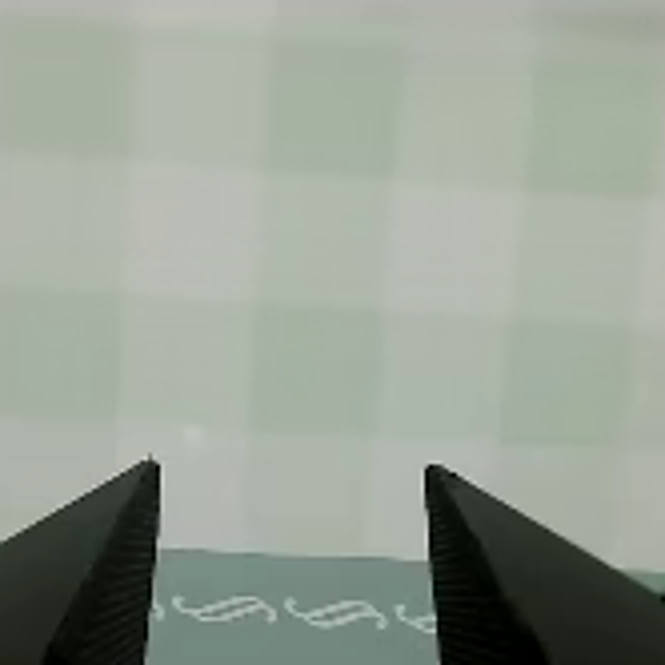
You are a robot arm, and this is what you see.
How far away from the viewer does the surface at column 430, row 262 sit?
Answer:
300 mm
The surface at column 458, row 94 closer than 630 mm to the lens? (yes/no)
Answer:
yes
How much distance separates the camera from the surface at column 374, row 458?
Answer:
304 mm
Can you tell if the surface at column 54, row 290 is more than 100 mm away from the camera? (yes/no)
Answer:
yes
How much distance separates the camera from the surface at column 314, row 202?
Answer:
295 mm
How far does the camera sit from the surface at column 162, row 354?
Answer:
296 mm
